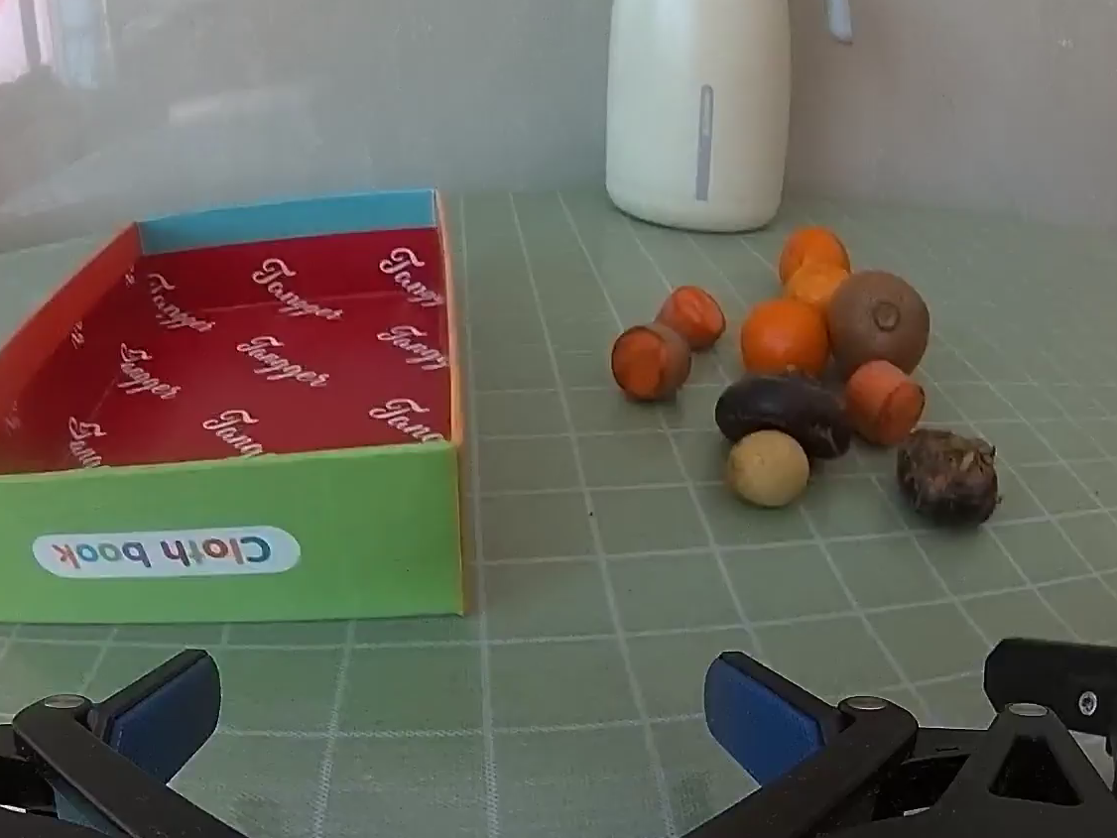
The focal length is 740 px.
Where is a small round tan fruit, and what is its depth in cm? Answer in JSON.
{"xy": [771, 471], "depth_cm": 22.7}
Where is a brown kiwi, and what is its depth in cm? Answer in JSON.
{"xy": [875, 314], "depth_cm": 26.1}
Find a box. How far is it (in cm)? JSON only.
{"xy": [225, 426], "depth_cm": 28.7}
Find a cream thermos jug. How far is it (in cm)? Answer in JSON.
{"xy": [699, 33], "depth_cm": 38.6}
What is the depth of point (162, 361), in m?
0.337
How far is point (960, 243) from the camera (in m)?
0.463
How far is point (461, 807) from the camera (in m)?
0.156
